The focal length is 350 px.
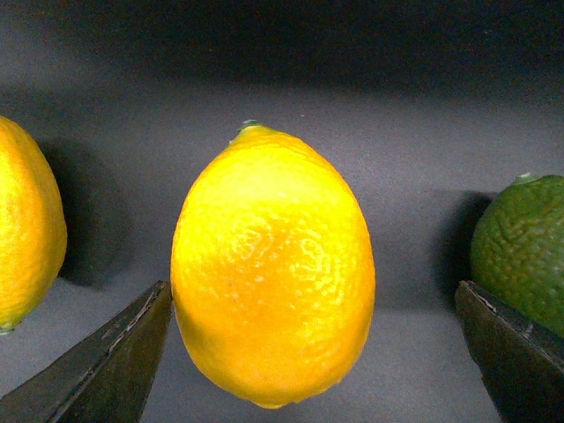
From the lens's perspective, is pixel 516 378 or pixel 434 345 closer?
pixel 516 378

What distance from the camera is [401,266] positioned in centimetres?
14.5

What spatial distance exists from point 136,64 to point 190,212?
0.091 metres

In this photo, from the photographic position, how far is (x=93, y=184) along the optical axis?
0.487 ft

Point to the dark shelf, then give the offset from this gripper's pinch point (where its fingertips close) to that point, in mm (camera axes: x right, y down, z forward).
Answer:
(415, 123), offset (48, -61, 46)

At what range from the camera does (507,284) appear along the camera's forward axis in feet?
0.373

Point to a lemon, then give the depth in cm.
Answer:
(273, 272), 8.5 cm

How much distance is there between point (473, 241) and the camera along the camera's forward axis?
0.427ft

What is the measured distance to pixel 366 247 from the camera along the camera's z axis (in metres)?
0.099

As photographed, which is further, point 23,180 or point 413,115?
point 413,115

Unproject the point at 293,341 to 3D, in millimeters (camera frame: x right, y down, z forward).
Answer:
(3, 31, 85)

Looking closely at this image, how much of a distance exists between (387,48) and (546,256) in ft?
0.328

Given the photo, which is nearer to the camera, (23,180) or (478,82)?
(23,180)

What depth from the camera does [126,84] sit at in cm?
14.9

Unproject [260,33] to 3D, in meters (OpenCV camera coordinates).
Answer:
(-0.009, -0.077, 0.148)

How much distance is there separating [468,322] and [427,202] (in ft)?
0.202

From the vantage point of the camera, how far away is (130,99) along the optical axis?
0.149 metres

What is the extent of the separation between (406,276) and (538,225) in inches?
2.04

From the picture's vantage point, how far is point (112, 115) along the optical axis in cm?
14.9

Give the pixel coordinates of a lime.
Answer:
(525,247)
